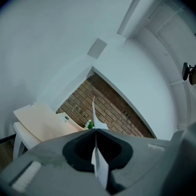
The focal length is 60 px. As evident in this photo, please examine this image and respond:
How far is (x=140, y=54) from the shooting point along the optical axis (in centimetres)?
82.9

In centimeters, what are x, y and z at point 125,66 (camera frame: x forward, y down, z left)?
(72.7, -45.2, -39.7)

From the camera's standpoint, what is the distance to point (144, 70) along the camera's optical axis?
783mm

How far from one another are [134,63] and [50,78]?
1.13 metres

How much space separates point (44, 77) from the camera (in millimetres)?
344

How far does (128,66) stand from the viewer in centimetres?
73.5

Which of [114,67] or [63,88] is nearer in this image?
[63,88]

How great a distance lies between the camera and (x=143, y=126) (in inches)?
33.30

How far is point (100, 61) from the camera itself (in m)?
0.67

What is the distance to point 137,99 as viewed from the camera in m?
0.70

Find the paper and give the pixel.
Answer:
[99,124]

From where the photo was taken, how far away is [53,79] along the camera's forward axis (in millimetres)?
446

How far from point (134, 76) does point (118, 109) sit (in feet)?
1.71

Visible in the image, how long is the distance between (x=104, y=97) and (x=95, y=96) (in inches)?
4.95

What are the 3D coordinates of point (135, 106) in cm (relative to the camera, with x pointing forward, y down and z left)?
(68.7, 10.5, -48.8)

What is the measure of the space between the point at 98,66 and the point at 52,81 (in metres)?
0.54

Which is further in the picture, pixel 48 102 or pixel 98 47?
pixel 98 47

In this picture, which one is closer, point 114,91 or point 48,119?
point 48,119
